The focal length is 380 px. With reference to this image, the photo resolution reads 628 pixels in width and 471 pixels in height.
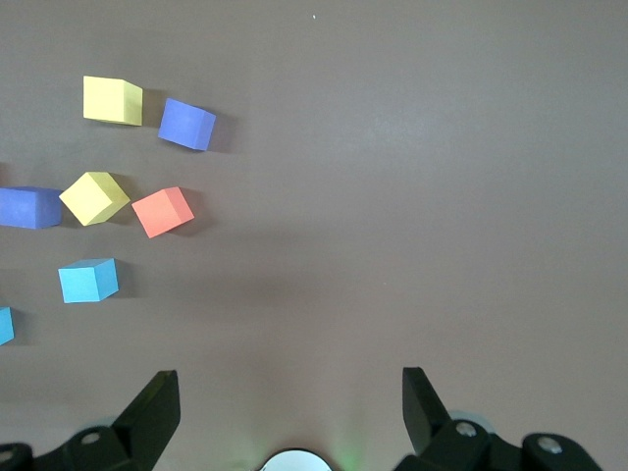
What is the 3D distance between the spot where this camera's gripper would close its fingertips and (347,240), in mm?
502

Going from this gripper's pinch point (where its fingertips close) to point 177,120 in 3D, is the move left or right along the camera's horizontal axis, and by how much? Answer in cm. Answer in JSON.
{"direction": "left", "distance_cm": 19.8}

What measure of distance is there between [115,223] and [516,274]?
27.89 inches

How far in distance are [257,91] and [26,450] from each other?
599mm

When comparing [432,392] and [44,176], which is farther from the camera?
[44,176]

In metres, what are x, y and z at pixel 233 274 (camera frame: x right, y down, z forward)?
(-0.147, 0.065, 0.672)

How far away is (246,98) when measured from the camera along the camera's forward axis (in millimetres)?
621

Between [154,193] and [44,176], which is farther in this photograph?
[44,176]

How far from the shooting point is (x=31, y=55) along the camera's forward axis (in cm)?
61.5

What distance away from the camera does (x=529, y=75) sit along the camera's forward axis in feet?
1.989

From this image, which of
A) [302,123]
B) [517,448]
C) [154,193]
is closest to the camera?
[517,448]

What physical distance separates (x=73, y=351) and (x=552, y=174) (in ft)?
2.997

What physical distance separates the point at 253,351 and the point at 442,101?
0.543 m

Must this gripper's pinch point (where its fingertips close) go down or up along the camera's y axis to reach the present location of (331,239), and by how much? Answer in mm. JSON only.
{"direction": "up", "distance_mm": 55}

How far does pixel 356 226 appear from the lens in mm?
654

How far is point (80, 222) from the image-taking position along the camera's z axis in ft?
2.163

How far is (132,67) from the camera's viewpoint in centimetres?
61.5

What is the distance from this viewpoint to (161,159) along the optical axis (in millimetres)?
640

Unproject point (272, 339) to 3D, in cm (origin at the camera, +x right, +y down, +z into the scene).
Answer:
(-8.0, 18.5, 69.1)

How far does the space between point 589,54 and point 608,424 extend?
663mm

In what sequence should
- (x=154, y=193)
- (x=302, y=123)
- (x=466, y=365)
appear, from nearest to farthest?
1. (x=154, y=193)
2. (x=302, y=123)
3. (x=466, y=365)

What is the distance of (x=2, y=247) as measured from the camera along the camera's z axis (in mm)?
671

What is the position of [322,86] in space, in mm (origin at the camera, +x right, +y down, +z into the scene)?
(10, -245, 616)

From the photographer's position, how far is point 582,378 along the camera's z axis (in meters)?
0.694

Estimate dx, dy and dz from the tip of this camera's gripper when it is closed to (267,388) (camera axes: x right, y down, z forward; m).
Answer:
(-0.081, 0.223, 0.545)

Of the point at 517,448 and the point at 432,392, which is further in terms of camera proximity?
the point at 432,392

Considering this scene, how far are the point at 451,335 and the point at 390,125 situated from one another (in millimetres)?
387
